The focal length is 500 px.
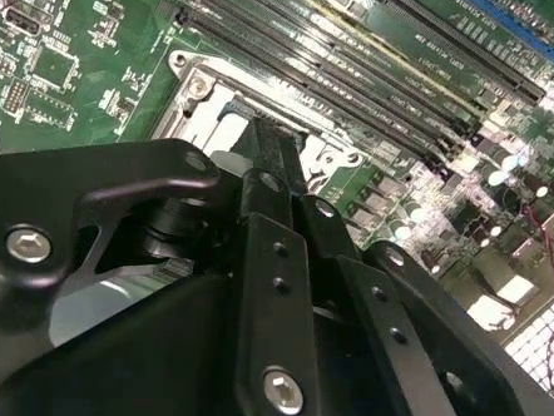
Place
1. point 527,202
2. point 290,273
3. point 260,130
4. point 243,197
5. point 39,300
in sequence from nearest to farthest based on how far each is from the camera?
point 39,300 < point 290,273 < point 243,197 < point 260,130 < point 527,202

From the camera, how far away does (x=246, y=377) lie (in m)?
0.064

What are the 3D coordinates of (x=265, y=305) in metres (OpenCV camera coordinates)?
(-0.002, 0.015, 0.078)

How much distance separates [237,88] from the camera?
0.216 metres

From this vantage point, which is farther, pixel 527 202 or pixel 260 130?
pixel 527 202

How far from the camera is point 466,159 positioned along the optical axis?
0.768 ft

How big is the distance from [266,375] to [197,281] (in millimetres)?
25

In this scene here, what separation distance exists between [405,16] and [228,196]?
13.5 cm

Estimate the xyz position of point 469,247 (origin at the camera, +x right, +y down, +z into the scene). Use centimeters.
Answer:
(10.5, 2.1, 28.5)

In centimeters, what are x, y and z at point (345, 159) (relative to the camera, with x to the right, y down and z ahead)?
(3.3, -2.4, 24.5)

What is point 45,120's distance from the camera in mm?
216

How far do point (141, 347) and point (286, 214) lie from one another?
52 millimetres

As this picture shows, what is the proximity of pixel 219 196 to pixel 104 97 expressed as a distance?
12.8 centimetres

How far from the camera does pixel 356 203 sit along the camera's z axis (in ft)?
0.850

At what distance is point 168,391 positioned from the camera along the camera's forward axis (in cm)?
6.5

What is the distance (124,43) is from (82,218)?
14.4cm

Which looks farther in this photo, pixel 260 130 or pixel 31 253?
pixel 260 130

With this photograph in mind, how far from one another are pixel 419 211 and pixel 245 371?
209 millimetres

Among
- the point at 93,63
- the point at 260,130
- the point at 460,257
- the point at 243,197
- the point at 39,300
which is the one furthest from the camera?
the point at 460,257

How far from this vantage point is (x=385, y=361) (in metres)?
0.080

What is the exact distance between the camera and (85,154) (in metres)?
0.092

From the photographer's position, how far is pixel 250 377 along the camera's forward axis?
6.4cm

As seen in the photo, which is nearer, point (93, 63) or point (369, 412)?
point (369, 412)
